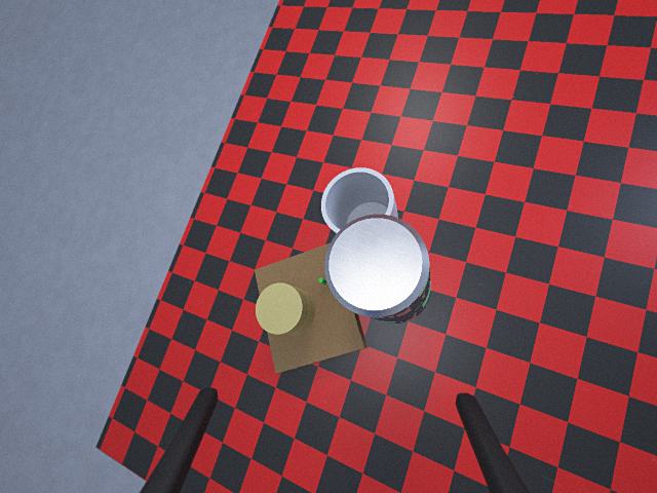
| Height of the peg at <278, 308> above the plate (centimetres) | 4 cm |
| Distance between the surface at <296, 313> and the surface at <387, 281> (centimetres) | 11 cm |
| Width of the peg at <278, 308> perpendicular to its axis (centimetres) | 4 cm |
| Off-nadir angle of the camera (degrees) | 22° |
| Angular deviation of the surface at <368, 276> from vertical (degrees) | 90° |
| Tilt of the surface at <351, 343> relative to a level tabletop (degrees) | 0° |
